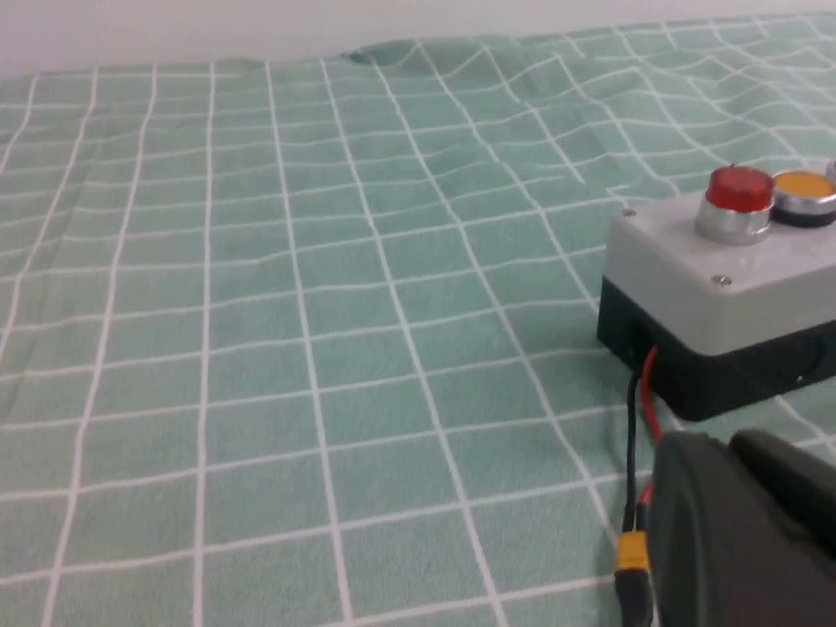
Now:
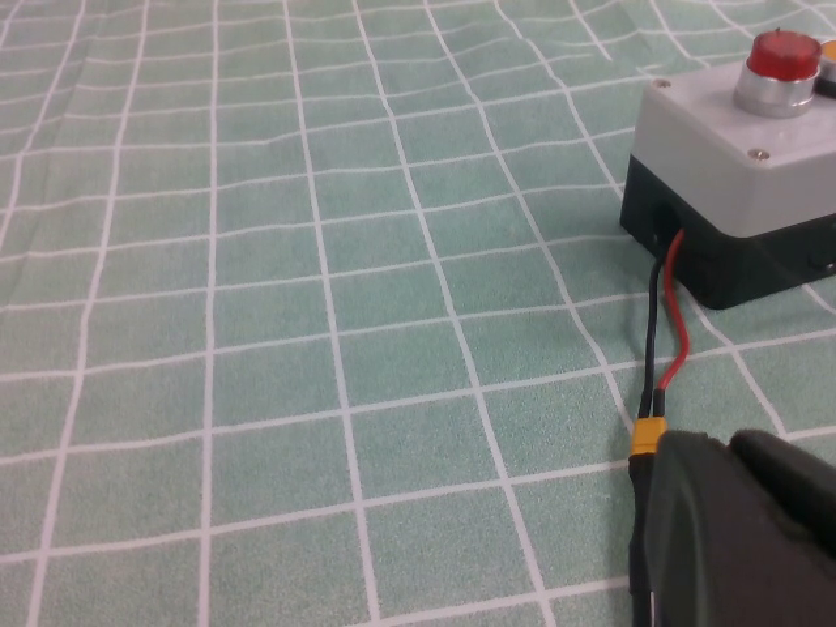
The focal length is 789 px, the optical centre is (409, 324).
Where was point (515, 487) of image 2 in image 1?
[504, 604]
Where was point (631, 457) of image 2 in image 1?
[617, 572]
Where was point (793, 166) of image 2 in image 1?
[754, 288]
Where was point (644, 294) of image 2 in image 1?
[623, 407]
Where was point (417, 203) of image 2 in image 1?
[402, 318]
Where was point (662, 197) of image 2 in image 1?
[635, 315]
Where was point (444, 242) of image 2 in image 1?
[429, 356]
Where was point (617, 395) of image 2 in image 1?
[601, 508]
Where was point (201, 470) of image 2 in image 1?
[192, 592]
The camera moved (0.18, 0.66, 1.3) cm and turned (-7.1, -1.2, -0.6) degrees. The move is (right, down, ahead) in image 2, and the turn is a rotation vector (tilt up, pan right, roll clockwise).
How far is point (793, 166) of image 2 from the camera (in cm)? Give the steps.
In image 1: (754, 288)
Lens distortion: small
With the camera's turn undone = (754, 288) rotated by (7.1, 1.2, 0.6) degrees = (780, 192)
Parallax in y = 192 - 166 = 26 px
Pixels from centre = 192 - 324 = -132 px
Depth = (focal length × move down - pixels from centre × move ahead) / parallax = (789 × 0.66 - (-132) × 1.3) / 26 = (520.74 - (-171.6)) / 26 = 692.34 / 26 = 26.6 cm
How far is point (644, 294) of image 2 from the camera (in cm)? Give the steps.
In image 1: (623, 407)
Lens distortion: small
With the camera's turn undone = (623, 407) rotated by (7.1, 1.2, 0.6) degrees = (639, 311)
Parallax in y = 311 - 294 = 17 px
Pixels from centre = 311 - 324 = -13 px
Depth = (focal length × move down - pixels from centre × move ahead) / parallax = (789 × 0.66 - (-13) × 1.3) / 17 = (520.74 - (-16.9)) / 17 = 537.64 / 17 = 31.6 cm
